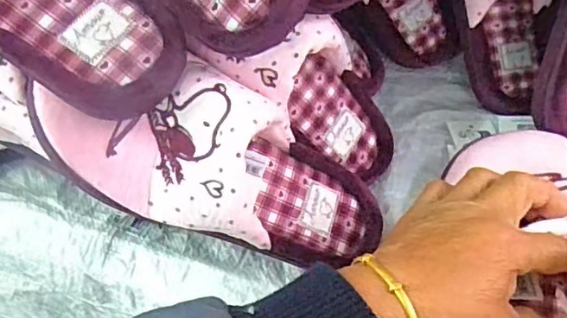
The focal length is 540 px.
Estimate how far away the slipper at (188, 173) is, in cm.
33.3
